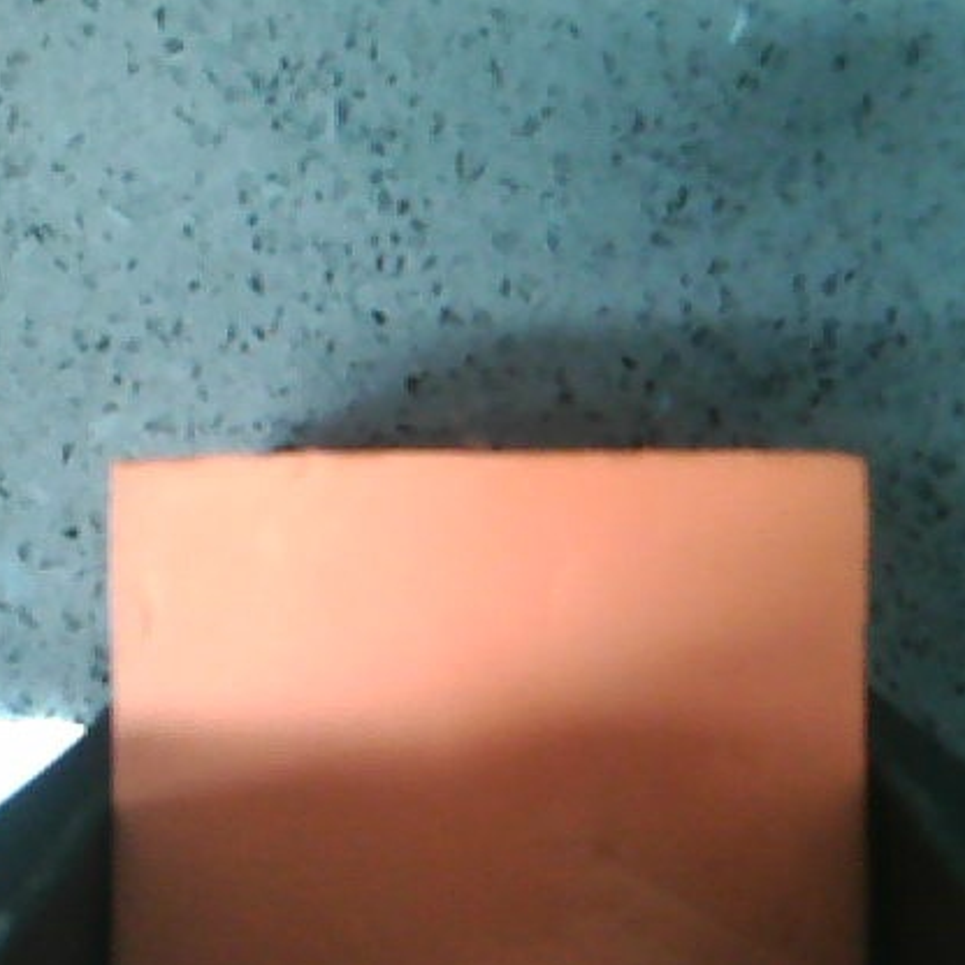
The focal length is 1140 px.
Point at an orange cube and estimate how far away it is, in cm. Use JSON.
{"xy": [488, 697], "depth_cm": 8.7}
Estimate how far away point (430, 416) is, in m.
0.150
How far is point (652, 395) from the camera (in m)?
0.151
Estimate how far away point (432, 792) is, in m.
0.087
